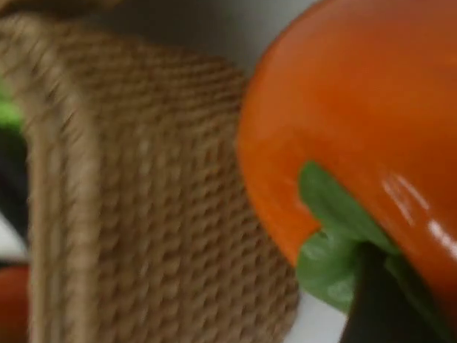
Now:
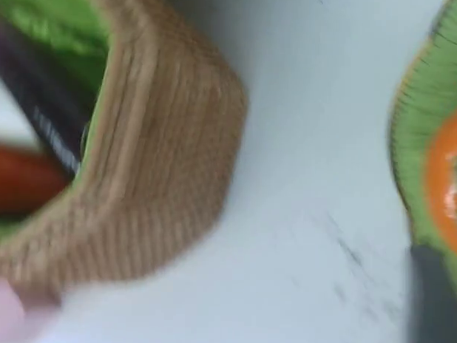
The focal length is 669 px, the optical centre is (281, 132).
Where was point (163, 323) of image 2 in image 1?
out of view
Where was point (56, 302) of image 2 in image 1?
out of view
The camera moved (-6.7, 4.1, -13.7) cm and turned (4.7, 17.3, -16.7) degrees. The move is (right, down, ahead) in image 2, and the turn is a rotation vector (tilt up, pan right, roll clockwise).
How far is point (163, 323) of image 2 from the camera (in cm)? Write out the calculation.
Match in image 1: out of view, so can't triangulate
Depth ≈ 41.2 cm
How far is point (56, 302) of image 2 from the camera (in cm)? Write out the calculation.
Match in image 1: out of view, so can't triangulate
Depth ≈ 43.4 cm
